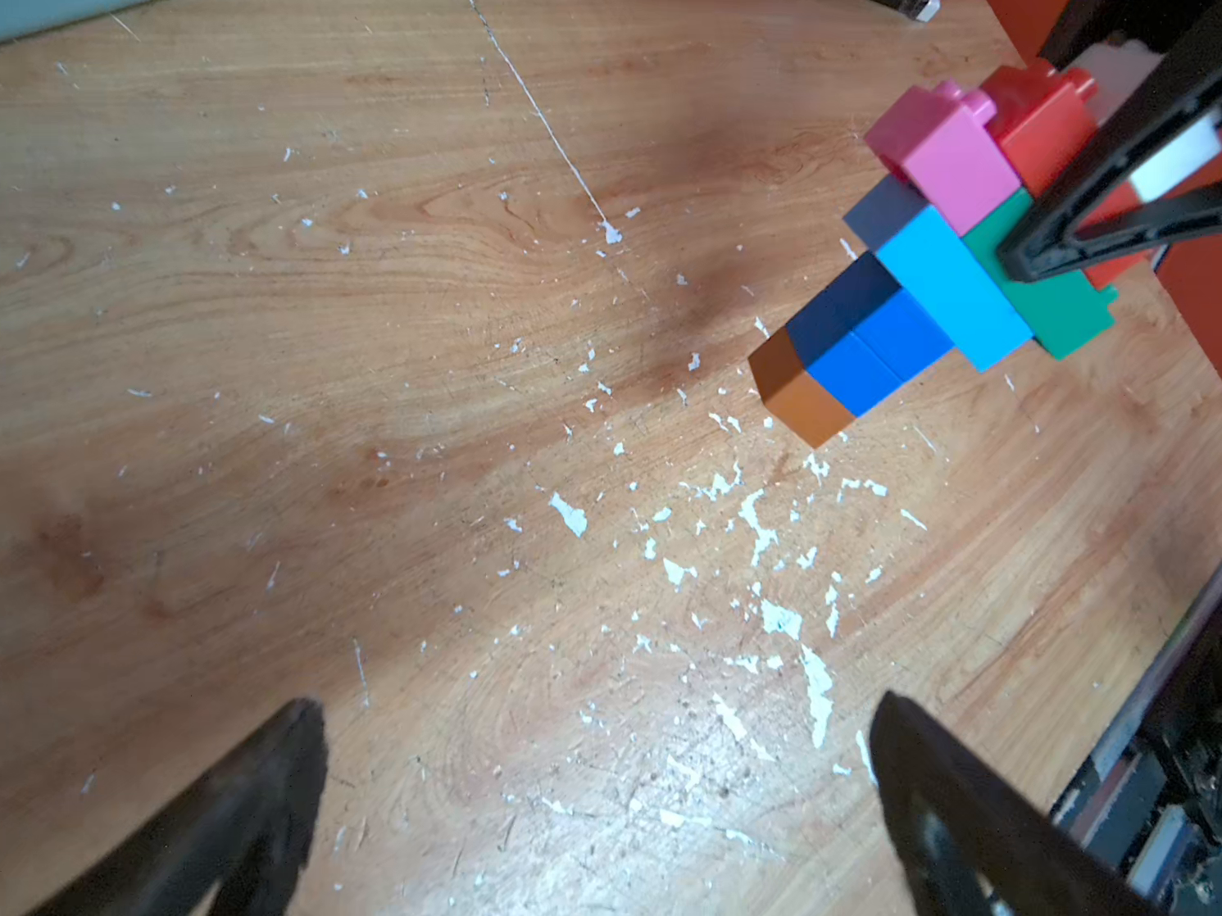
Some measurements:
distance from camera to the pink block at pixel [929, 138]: 15.0 cm
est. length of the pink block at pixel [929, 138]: 4.1 cm
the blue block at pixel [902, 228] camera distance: 16.5 cm
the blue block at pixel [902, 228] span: 6.7 cm
